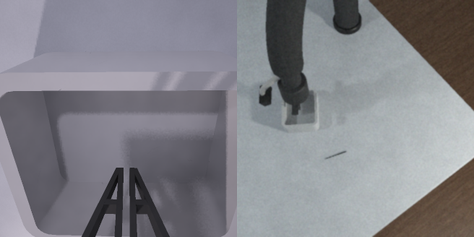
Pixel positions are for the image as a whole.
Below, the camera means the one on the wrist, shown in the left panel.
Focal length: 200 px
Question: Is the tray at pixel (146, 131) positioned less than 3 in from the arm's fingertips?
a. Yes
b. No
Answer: a. Yes

